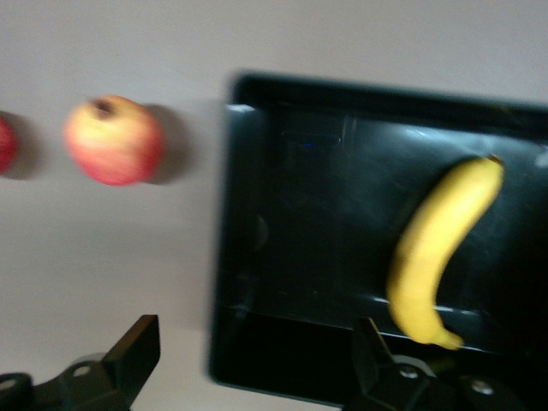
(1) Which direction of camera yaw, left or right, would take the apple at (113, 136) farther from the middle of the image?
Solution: right
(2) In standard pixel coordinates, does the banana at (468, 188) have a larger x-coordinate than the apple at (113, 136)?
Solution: yes
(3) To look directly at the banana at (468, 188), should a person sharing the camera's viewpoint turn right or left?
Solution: right
